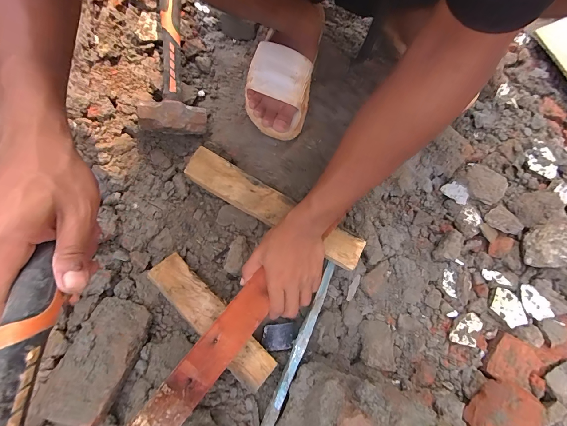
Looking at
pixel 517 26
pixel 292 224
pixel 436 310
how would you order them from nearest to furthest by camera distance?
pixel 517 26
pixel 292 224
pixel 436 310

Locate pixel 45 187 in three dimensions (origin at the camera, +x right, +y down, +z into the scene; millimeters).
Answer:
(-162, -17, 200)

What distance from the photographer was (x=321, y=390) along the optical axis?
402 mm

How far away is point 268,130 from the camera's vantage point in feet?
1.73

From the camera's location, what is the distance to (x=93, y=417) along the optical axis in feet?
1.24

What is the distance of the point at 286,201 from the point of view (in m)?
0.50

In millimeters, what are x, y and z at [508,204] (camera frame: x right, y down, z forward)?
(451, -17, 589)

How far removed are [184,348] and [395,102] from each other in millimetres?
468

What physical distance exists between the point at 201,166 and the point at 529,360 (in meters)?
0.64

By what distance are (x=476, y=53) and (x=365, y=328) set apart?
0.44 metres

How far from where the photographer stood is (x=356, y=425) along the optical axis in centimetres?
36.7

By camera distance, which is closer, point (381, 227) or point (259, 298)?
point (259, 298)

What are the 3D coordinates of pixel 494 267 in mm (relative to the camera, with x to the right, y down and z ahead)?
(408, 105, 568)

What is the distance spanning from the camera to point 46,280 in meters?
0.20

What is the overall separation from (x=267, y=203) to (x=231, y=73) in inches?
11.23

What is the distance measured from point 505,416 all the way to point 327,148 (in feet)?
1.65

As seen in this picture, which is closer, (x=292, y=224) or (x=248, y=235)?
(x=292, y=224)

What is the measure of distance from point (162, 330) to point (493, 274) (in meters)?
0.60

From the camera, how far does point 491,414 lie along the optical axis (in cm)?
43.7

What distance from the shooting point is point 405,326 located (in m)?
0.53

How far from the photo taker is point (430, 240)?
1.849 feet

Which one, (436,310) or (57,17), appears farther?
(436,310)

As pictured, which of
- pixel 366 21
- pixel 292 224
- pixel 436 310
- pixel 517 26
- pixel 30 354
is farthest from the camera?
pixel 366 21
